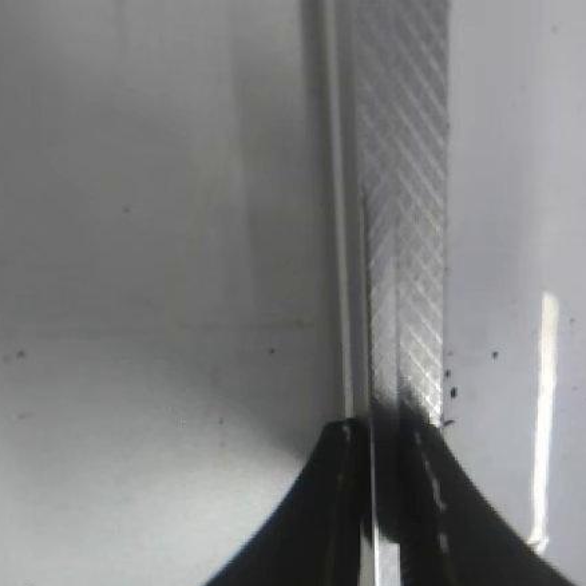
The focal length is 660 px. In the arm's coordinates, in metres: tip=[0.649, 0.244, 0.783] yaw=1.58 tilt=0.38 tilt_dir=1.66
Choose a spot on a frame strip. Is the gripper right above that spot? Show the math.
Frame strip: at (403, 201)
Where the gripper would land: (354, 450)
Gap right in the picture ~ 0.005 m
Gap up in the picture ~ 0.050 m
Picture right, in the arm's axes = (cos(yaw), sin(yaw)) = (cos(1.58), sin(1.58)) = (-0.009, 1.000)
Picture up, in the arm's axes = (-sin(yaw), cos(yaw)) = (-1.000, -0.009)
Move = gap right * picture right + gap up * picture up = 0.005 * (-0.009, 1.000) + 0.050 * (-1.000, -0.009) = (-0.050, 0.005) m
New position = tip + move = (0.649, 0.244) + (-0.050, 0.005) = (0.599, 0.249) m
Distance to move = sqrt((-0.050)**2 + 0.005**2) = 0.050 m
Lined up (within 0.02 m)? 0.050 >= 0.02, so no
